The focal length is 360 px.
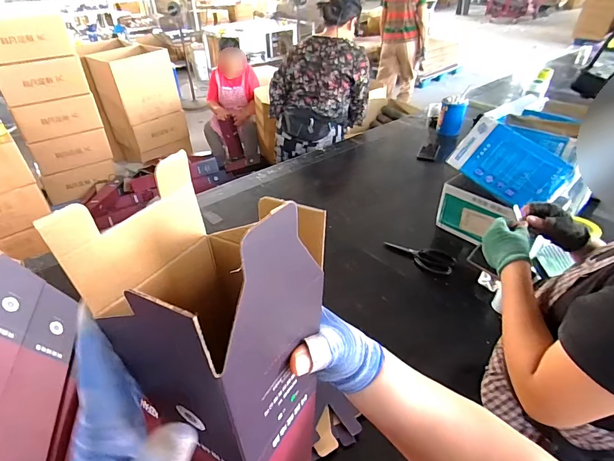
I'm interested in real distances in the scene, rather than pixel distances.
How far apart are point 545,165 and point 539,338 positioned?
519 millimetres

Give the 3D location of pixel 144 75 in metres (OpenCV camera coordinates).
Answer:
(-1.145, -1.077, 2.516)

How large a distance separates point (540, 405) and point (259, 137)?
250.3cm

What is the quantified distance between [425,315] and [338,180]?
86.0cm

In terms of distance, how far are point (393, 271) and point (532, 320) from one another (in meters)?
0.468

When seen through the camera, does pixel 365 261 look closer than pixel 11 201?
Yes

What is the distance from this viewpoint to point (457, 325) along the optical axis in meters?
0.956

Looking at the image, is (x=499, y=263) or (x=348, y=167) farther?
(x=348, y=167)

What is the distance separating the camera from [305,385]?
309 millimetres

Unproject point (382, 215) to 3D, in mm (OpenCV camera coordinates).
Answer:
(255, -46, 1275)

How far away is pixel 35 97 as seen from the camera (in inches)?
81.24

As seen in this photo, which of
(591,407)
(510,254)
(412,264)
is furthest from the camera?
(412,264)

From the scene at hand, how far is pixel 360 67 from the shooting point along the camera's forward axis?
166.4 cm

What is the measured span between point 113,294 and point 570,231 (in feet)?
2.515

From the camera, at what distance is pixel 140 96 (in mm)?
2570

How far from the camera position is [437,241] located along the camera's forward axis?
3.889 ft

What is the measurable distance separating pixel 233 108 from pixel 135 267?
8.841ft

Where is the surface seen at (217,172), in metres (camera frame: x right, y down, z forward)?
(-0.613, -0.388, 2.427)

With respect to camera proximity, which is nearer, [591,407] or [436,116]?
[591,407]

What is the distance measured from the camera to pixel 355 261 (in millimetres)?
1074

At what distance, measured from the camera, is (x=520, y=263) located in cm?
65.4

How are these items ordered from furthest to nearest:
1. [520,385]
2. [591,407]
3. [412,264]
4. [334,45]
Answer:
1. [334,45]
2. [412,264]
3. [520,385]
4. [591,407]

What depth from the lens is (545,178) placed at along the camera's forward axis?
0.925m
